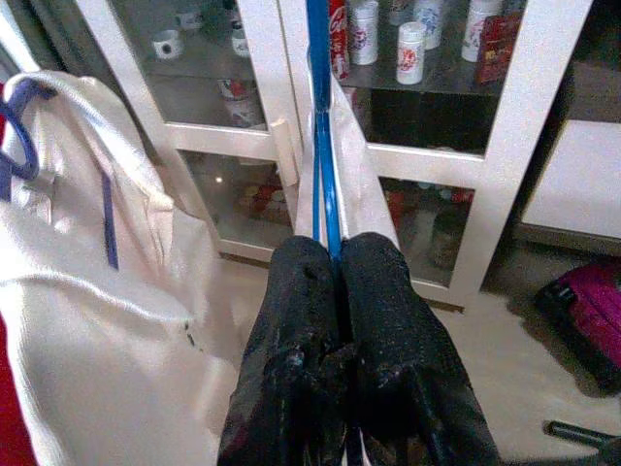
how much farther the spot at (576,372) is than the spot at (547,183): 11 inches
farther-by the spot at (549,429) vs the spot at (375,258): 29 inches
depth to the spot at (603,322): 33 inches
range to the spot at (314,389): 2 inches
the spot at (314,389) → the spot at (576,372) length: 42 inches
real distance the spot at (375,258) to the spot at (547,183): 25 inches
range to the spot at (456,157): 25 inches
